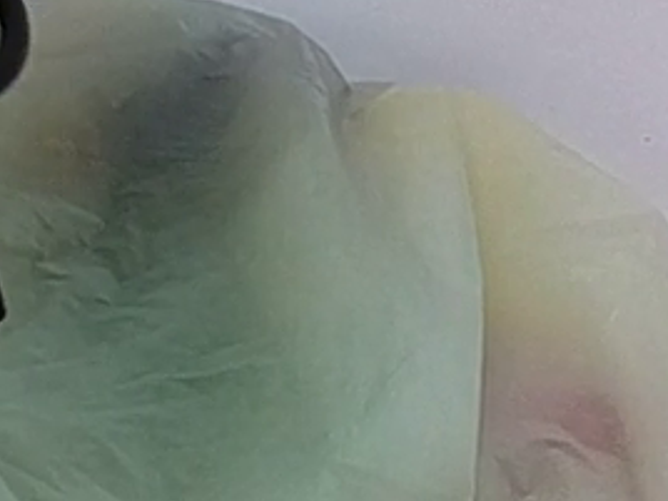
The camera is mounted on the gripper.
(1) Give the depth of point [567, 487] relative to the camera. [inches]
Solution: Around 11.0 in.
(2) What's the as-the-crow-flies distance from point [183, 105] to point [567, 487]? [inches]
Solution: Around 7.8 in.
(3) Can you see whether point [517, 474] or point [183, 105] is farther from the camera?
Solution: Point [183, 105].
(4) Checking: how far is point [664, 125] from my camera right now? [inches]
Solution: Around 17.0 in.
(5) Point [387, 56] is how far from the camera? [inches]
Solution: Around 18.1 in.
